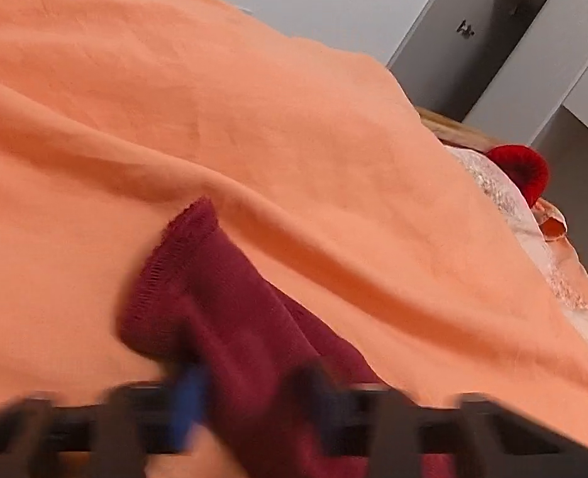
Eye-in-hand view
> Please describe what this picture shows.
The picture shows a dark red piece of fabric with a ribbed edge lying on an orange cloth, with blurred gripper parts at the bottom and pale furniture or wall panels in the background.
> How much further away from here is pixel (556,391) than pixel (150,397)? Give it in centimeters.
22.0
> What depth would a depth sensor at the camera report for the spot seen at (226,317)? Give it in centimeters.
16.0
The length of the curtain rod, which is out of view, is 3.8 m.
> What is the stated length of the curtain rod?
The stated length of the curtain rod is 3.8 m.
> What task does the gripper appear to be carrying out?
The gripper appears to be handling a piece of fabric, possibly to pick it up or arrange it.
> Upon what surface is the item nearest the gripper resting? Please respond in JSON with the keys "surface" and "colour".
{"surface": "cloth", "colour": "orange"}
